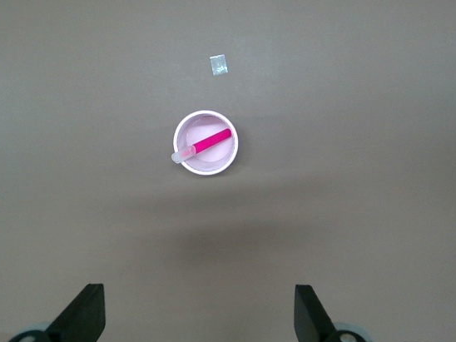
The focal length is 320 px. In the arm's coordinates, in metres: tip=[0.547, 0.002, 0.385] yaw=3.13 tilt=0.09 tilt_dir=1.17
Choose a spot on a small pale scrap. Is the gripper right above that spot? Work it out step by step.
Small pale scrap: at (219, 65)
Where the gripper would land: (223, 167)
Error right in the image ~ -0.003 m
Error up in the image ~ 0.167 m
Image right, in the arm's axes = (cos(yaw), sin(yaw)) = (cos(3.13), sin(3.13)) = (-1.000, 0.012)
Image up, in the arm's axes = (-sin(yaw), cos(yaw)) = (-0.012, -1.000)
Move = error right * image right + error up * image up = -0.003 * (-1.000, 0.012) + 0.167 * (-0.012, -1.000) = (0.001, -0.167) m
New position = tip + move = (0.547, 0.002) + (0.001, -0.167) = (0.548, -0.165) m
Length of the move = sqrt(0.001**2 + (-0.167)**2) = 0.167 m
Lined up (within 0.02 m)? 0.167 >= 0.02, so no
